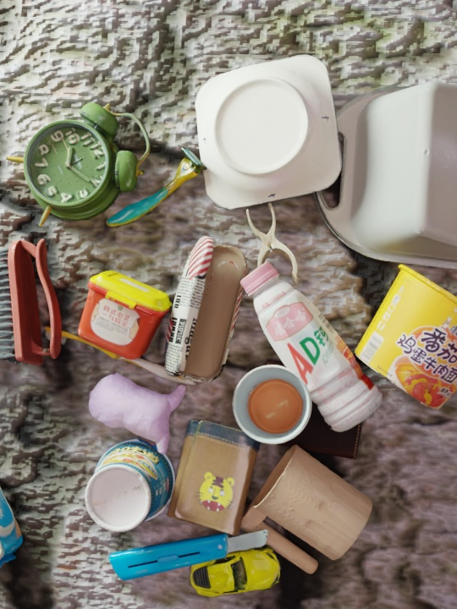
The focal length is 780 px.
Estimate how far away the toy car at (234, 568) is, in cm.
87.7
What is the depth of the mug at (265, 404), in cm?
82.7
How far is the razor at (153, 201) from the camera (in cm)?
91.2
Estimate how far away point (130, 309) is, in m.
0.844
